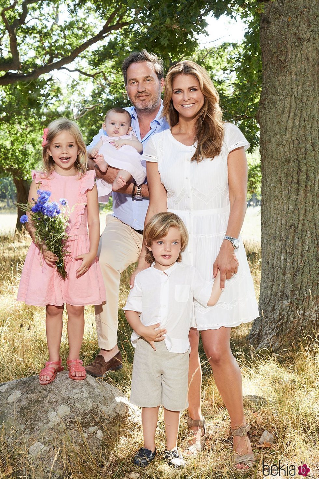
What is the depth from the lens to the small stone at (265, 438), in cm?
325.8
